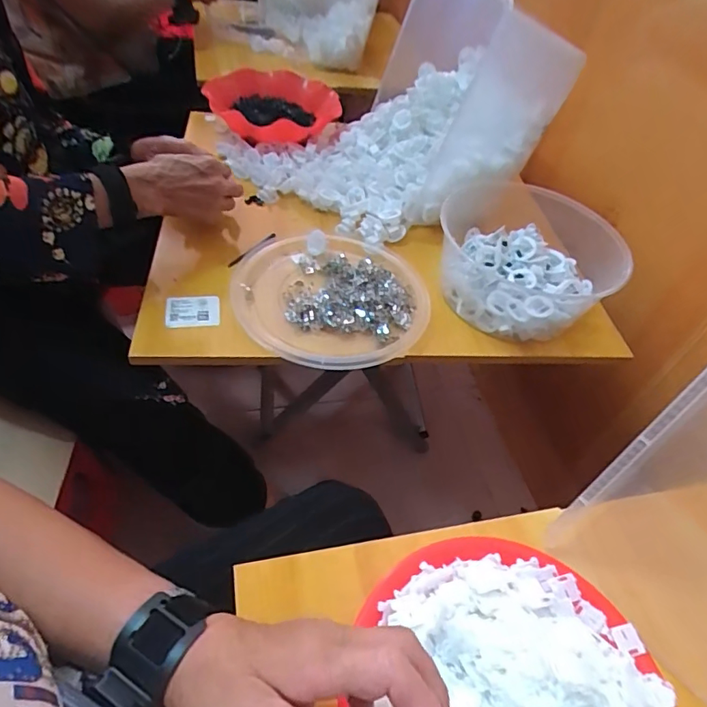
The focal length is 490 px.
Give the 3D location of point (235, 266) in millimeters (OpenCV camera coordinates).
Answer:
(-153, -112, 634)

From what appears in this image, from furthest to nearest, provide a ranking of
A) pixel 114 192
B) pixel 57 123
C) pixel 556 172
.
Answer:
1. pixel 556 172
2. pixel 57 123
3. pixel 114 192

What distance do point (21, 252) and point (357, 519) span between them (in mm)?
397

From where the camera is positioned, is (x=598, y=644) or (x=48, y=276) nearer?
(x=598, y=644)

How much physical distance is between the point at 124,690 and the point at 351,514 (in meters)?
0.249

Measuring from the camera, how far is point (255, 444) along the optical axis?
1036 mm

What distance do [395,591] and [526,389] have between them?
0.849 m

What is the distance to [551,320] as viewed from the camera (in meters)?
0.582

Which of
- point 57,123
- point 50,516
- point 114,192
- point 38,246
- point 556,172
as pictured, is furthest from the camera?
point 556,172

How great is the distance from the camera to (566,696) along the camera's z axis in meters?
0.327

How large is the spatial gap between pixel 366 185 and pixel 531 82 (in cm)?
27.3

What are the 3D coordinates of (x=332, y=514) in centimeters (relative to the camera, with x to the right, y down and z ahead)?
(-2.0, 15.4, 46.8)

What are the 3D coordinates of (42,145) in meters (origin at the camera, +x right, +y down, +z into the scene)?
(-0.422, -0.283, 0.667)

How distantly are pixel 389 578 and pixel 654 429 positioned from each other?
0.221 m

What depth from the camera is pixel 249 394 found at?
134.1 centimetres

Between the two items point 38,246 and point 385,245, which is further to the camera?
point 385,245

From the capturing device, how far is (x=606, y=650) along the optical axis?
1.181 ft

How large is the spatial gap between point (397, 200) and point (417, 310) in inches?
8.78

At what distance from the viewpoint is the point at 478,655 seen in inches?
13.51

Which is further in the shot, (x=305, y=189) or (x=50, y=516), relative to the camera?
(x=305, y=189)

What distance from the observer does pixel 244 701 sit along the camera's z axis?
0.728ft

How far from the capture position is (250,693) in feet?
0.736

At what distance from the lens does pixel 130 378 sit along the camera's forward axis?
699mm
